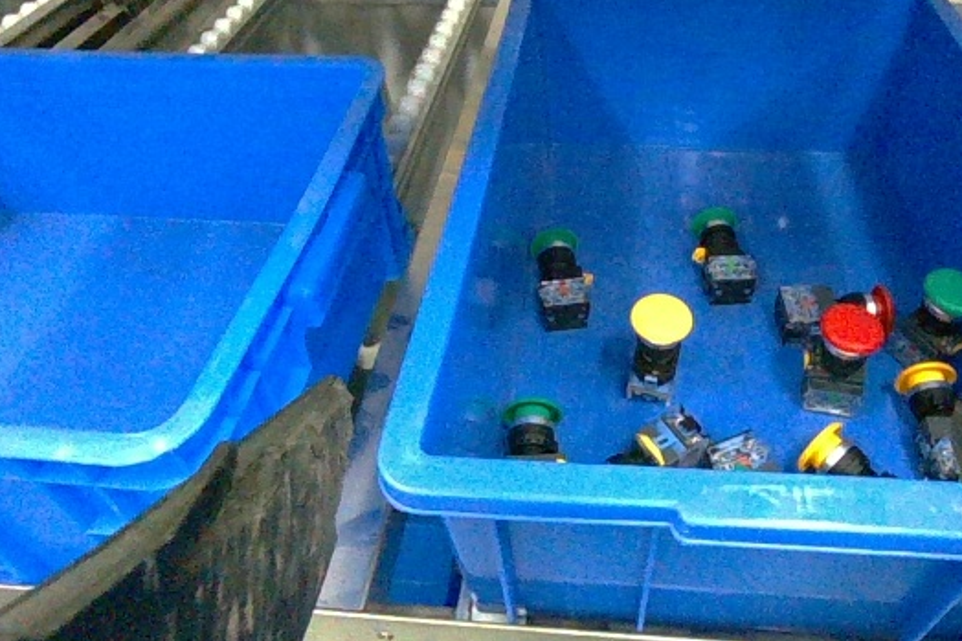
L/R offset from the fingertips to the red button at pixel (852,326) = right by 16.6cm
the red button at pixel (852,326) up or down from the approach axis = down
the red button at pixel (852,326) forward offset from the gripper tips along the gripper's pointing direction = 29.4cm
